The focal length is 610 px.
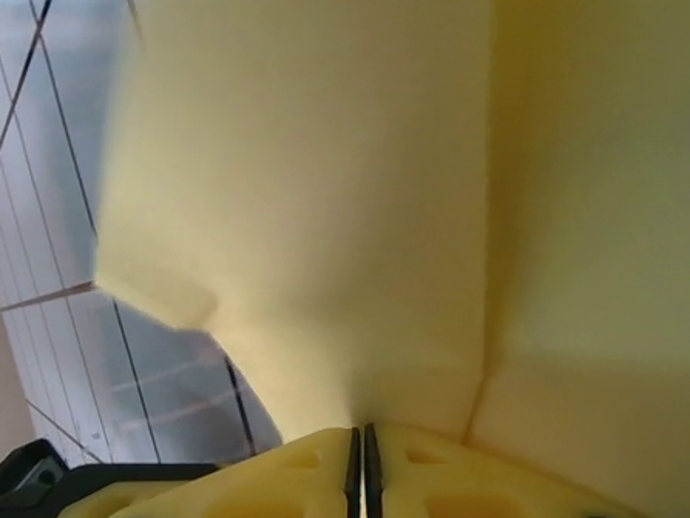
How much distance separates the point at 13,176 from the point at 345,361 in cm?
34.7

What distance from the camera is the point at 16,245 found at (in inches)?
17.07

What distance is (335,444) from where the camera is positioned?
8.2 centimetres

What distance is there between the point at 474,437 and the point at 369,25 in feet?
0.189

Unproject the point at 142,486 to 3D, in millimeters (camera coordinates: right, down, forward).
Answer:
(-46, 51, 140)

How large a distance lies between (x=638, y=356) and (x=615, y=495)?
0.019 metres

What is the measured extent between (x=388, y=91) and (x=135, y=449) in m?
0.245

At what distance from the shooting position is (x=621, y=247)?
2.41 inches

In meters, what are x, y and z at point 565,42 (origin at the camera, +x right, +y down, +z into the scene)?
(0.023, -0.022, 0.061)

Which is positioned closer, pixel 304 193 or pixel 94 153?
pixel 304 193

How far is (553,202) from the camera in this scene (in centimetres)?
6.7

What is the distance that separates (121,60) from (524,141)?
5.25 inches

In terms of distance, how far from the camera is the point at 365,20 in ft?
0.252

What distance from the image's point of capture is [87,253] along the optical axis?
0.835ft

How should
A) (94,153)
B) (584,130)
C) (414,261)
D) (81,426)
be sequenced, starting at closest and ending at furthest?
(584,130)
(414,261)
(94,153)
(81,426)

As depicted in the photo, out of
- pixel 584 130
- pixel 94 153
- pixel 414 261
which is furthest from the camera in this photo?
pixel 94 153

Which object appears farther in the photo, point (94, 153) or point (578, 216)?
point (94, 153)

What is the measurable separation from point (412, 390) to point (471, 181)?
3.2 cm

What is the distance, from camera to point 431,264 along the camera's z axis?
81 millimetres

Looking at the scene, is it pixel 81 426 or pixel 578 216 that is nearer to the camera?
pixel 578 216

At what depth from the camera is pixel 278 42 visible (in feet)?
0.293

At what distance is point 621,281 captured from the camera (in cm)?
6.2

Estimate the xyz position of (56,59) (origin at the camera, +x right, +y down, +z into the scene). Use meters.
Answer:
(-0.106, -0.073, 0.220)
